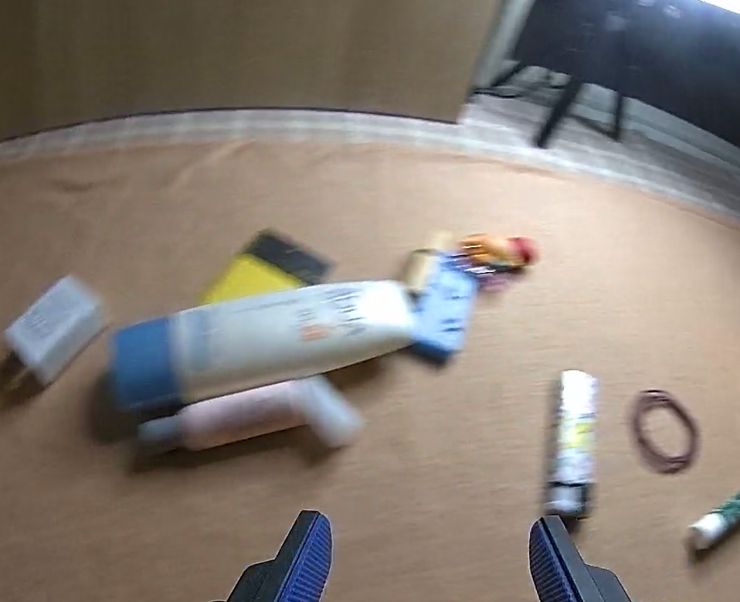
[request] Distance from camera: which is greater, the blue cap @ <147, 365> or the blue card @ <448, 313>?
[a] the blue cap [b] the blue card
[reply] b
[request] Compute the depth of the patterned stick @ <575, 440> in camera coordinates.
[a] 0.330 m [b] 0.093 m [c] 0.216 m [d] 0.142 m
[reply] c
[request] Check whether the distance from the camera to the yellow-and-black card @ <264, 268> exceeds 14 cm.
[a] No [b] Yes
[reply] b
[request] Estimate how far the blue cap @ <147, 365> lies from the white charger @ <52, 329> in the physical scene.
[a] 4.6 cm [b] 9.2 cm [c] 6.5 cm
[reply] c
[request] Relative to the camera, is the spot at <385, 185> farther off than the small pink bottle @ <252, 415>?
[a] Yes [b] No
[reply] a
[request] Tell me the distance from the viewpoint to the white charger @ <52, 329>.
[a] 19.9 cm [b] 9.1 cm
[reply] a
